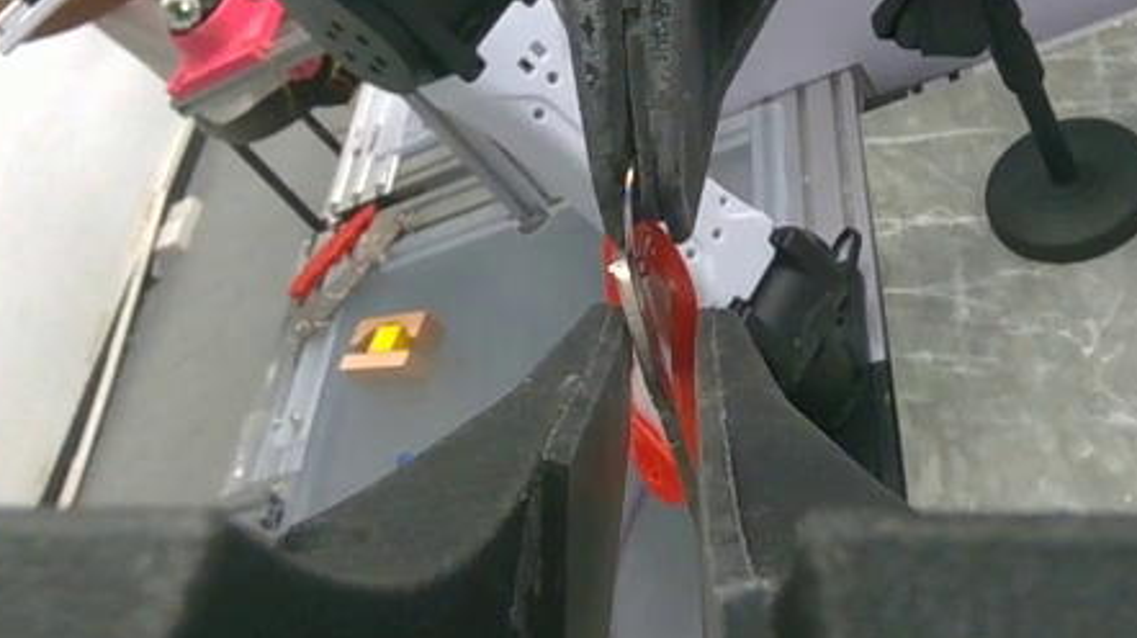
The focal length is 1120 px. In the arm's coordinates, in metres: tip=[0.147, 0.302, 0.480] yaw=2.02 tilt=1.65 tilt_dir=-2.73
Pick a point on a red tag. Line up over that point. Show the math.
Red tag: pixel (657, 309)
Where the gripper would land: (658, 327)
Offset right in the image ≈ 0.003 m
Offset up in the image ≈ -0.003 m
Image right, in the arm's axes = (cos(yaw), sin(yaw)) = (cos(2.02), sin(2.02)) = (-0.434, 0.901)
Image up, in the arm's axes = (-sin(yaw), cos(yaw)) = (-0.901, -0.434)
Move = offset right × image right + offset up × image up = 0.003 × (-0.434, 0.901) + (-0.003) × (-0.901, -0.434) = (0.001, 0.004) m
New position = tip + move = (0.147, 0.302) + (0.001, 0.004) = (0.148, 0.306) m
Distance to move = √(0.001² + 0.004²) = 0.004 m
Lined up before the move (within 0.02 m)? 0.004 < 0.02, so yes
